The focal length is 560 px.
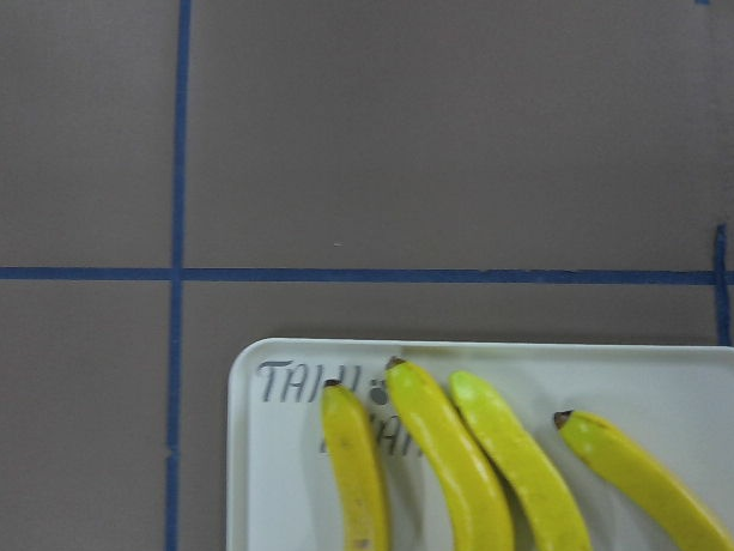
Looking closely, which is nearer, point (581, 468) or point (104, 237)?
point (581, 468)

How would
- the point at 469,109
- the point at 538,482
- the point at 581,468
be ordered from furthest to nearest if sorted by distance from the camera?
the point at 469,109, the point at 581,468, the point at 538,482

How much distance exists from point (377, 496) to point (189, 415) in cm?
15.7

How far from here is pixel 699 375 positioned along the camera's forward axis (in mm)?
387

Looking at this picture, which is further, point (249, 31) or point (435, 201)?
point (249, 31)

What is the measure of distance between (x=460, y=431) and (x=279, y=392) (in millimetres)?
136

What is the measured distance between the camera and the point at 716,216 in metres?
0.40

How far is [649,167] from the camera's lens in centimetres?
40.7

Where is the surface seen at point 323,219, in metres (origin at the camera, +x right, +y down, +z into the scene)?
(-0.033, -0.043, 0.428)

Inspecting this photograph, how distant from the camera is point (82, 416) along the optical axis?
1.415 ft

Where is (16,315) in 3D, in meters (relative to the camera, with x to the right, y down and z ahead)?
(-0.283, 0.032, 0.446)

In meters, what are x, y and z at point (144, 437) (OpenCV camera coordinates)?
(-0.171, 0.124, 0.424)

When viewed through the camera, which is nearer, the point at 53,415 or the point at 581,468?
the point at 581,468

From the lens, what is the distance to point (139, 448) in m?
0.42

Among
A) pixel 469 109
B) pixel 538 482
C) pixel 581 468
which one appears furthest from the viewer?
pixel 469 109

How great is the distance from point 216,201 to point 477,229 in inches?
8.01

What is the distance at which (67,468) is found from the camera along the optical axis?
42.8 cm

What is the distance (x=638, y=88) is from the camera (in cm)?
41.4

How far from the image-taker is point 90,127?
1.497ft

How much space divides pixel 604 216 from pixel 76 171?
0.41 meters

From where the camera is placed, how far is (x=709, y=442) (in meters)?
0.38

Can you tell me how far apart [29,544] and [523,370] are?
0.40 meters

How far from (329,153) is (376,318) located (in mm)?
132
